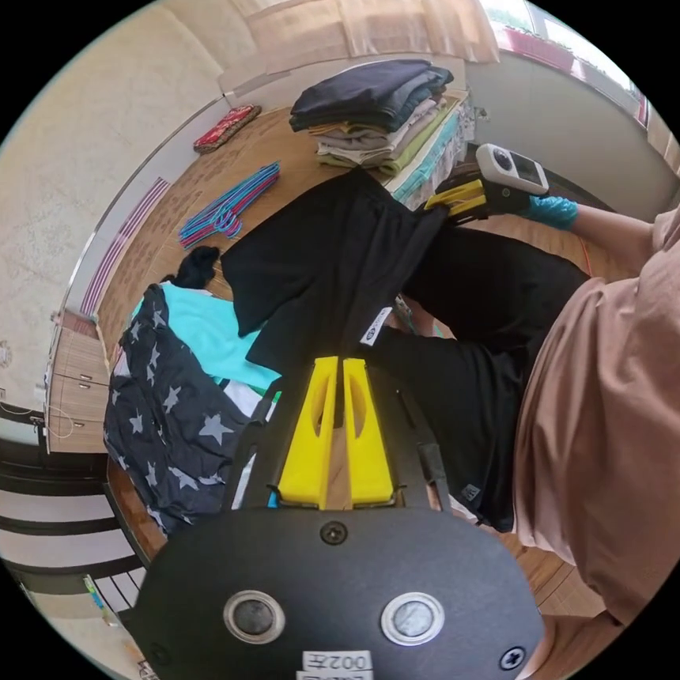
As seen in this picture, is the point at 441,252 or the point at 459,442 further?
the point at 441,252

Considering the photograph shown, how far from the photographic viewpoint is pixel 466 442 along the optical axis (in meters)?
0.27

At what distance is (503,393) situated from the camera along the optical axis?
0.900 ft

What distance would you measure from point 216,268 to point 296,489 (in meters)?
0.80

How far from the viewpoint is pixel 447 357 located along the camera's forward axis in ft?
1.11

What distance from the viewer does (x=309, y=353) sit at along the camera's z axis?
433 mm

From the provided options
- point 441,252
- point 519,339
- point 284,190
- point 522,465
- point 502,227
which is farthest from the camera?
point 502,227

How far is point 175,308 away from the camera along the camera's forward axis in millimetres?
542

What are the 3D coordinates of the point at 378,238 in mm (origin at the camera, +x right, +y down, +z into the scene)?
(86, -232, 477)

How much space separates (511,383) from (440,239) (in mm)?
290

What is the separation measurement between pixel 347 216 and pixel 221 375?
48.2 centimetres

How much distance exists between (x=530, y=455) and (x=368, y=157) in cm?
82.8

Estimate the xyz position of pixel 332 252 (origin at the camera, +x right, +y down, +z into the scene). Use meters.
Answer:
(-0.018, -0.205, 0.503)

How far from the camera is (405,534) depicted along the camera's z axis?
0.04m

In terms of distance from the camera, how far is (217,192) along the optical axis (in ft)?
3.05

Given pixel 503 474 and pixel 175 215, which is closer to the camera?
pixel 503 474

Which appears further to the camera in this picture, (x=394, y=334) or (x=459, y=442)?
(x=394, y=334)

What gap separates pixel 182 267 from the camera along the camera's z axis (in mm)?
683

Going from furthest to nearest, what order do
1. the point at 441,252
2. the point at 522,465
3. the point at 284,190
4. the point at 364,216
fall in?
1. the point at 284,190
2. the point at 364,216
3. the point at 441,252
4. the point at 522,465

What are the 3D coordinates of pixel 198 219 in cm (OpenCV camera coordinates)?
(-56.7, -49.6, 72.9)

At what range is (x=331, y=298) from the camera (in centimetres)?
46.4

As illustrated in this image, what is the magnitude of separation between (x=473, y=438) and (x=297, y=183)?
2.955 ft

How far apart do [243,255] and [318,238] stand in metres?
0.25
